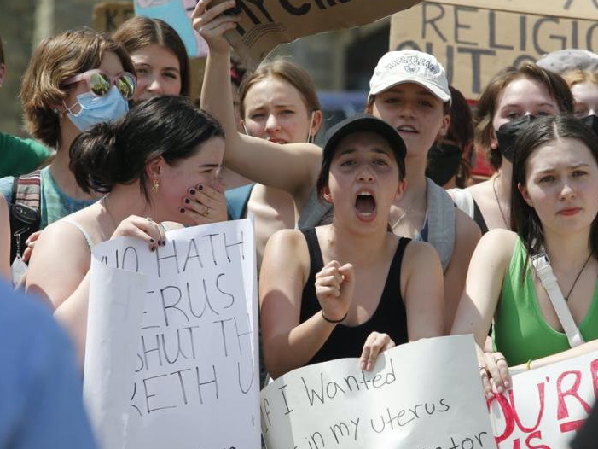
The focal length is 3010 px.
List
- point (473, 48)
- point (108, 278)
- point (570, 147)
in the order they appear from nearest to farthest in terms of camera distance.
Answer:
point (108, 278) < point (570, 147) < point (473, 48)

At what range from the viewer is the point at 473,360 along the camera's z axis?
8.03m

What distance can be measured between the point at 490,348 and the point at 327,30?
1878 millimetres

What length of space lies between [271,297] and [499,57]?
5.16 metres

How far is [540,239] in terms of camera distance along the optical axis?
920 centimetres

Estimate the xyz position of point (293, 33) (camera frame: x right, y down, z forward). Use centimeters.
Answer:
(-2, -63, 999)

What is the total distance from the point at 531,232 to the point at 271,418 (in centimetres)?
136

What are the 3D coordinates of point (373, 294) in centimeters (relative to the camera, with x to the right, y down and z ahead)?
(21, 20, 866)

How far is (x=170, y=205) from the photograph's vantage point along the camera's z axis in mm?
8630

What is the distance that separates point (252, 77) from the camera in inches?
436

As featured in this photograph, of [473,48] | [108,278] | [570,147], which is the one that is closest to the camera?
[108,278]

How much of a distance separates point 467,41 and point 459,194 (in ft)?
10.9

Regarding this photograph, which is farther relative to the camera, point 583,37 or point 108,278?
point 583,37

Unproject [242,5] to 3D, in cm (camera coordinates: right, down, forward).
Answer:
(-19, -72, 995)

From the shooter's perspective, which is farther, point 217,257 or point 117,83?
point 117,83

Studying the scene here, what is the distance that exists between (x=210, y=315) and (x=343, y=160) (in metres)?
1.00

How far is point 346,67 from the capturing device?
32582 millimetres

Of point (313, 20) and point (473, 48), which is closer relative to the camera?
point (313, 20)

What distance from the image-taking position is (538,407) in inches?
327

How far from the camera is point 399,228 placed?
9.62 meters

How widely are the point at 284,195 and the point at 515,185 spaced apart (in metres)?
0.88

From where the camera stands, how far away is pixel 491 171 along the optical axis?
11301 millimetres

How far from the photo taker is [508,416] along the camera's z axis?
8311mm
